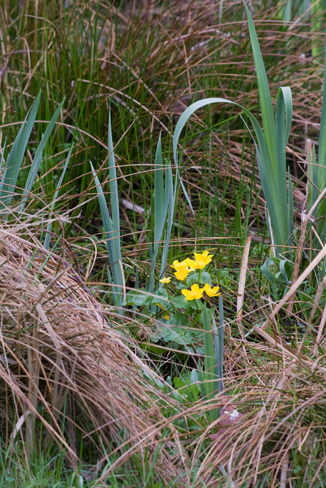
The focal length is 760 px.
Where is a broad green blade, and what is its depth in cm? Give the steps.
Location: (110, 244)
Edges: (89, 161), (121, 306)
Span in the image = √((121 - 89)² + (306 - 161)²) = 148 px
True span ≈ 28.5 cm
Distance from the camera = focal length × true span / span in the image = 760 × 28.5 / 148 = 146.4 cm
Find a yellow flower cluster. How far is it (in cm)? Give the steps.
Location: (187, 269)
Edges: (186, 258), (202, 296)
Span in the image = √((202 - 186)² + (296 - 258)²) = 41 px
True span ≈ 7.5 cm
Distance from the camera = focal length × true span / span in the image = 760 × 7.5 / 41 = 139.0 cm
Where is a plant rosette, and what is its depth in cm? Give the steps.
Location: (186, 299)
Edges: (173, 345), (204, 250)
Span in the image = √((204 - 173)² + (345 - 250)²) = 100 px
True span ≈ 18.7 cm
Distance from the camera = focal length × true span / span in the image = 760 × 18.7 / 100 = 142.1 cm
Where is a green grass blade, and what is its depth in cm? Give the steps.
Location: (114, 192)
Edges: (110, 109), (118, 258)
Span in the image = √((118 - 110)² + (258 - 109)²) = 149 px
True span ≈ 28.7 cm
Distance from the camera = focal length × true span / span in the image = 760 × 28.7 / 149 = 146.4 cm
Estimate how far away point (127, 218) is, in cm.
197.6
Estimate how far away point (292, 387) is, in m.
1.266
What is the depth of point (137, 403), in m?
1.274
